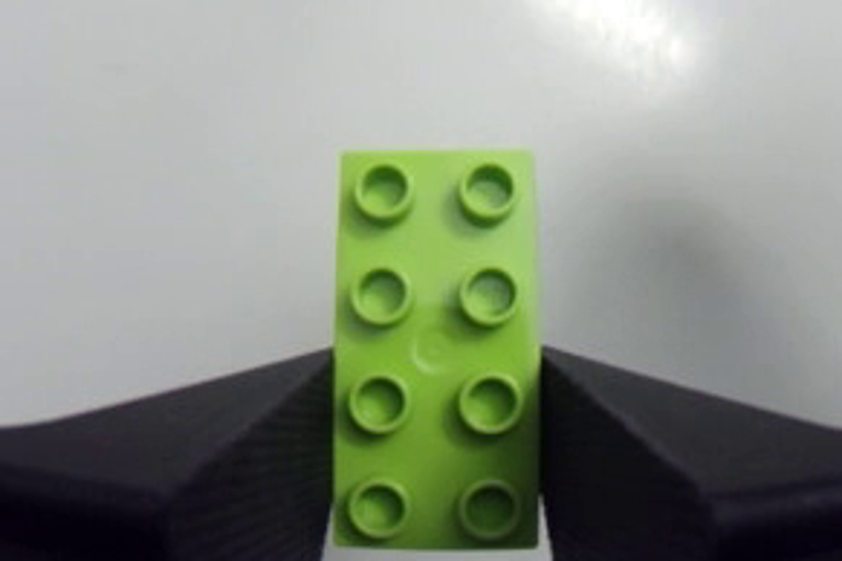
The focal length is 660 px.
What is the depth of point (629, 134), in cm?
23.2
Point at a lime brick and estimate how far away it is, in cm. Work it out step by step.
Pixel: (438, 345)
Endpoints: (334, 349), (539, 349)
Apparent span = 539 - 334 = 205 px
Actual span ≈ 3.1 cm
Depth = focal length · actual span / apparent span = 660 · 3.1 / 205 = 10.0 cm
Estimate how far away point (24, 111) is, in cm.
21.2
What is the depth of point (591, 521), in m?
0.07
